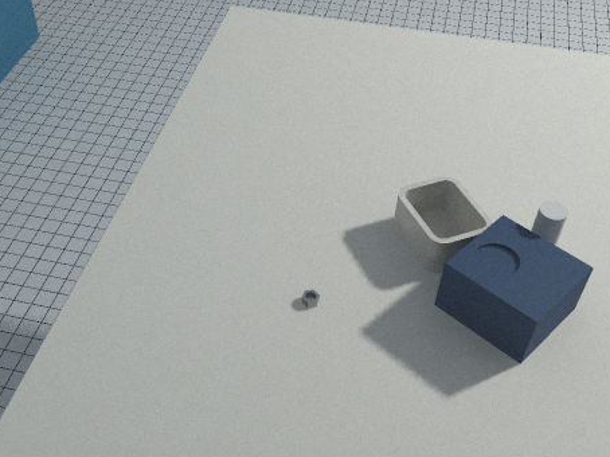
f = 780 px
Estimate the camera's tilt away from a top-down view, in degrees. Approximately 46 degrees
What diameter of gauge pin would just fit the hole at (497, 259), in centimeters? Approximately 4.3 centimeters
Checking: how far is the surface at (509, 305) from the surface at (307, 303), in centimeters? Approximately 19.4 centimeters
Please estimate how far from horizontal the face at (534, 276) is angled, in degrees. Approximately 0 degrees
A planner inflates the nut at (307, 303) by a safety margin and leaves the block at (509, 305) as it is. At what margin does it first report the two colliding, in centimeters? Approximately 11.6 centimeters
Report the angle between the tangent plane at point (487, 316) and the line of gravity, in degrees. Approximately 0 degrees
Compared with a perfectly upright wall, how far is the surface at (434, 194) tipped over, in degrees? Approximately 0 degrees
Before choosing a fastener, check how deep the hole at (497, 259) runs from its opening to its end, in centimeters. Approximately 0.3 centimeters
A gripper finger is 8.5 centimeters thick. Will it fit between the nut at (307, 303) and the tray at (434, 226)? Yes
